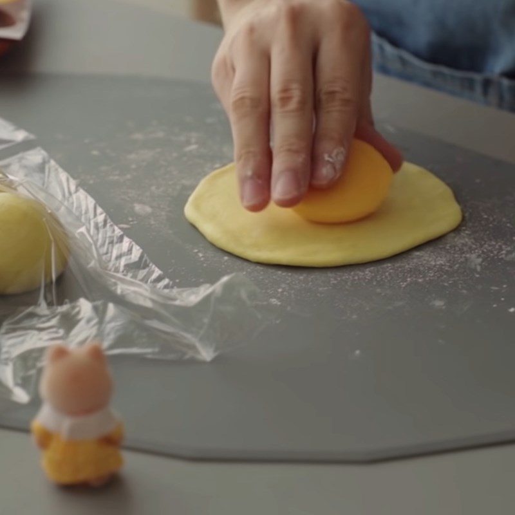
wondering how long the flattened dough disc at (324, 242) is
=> 11.7 cm
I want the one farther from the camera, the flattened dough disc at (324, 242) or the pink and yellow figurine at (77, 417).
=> the flattened dough disc
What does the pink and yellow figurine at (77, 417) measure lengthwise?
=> 4.3 cm
